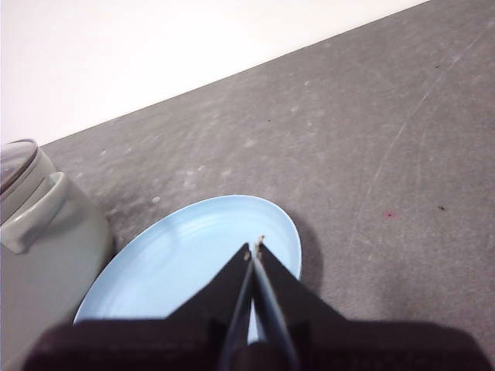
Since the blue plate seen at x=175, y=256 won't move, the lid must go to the right in the image to meet it.
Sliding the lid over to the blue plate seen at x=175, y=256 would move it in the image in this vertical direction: down.
